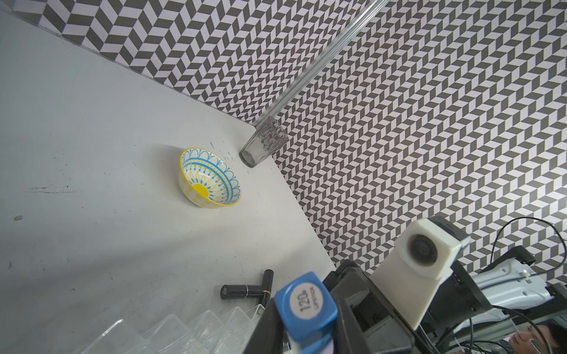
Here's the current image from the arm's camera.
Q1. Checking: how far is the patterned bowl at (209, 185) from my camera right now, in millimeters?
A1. 406 millimeters

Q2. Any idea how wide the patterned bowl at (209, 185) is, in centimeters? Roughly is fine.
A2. 12 centimeters

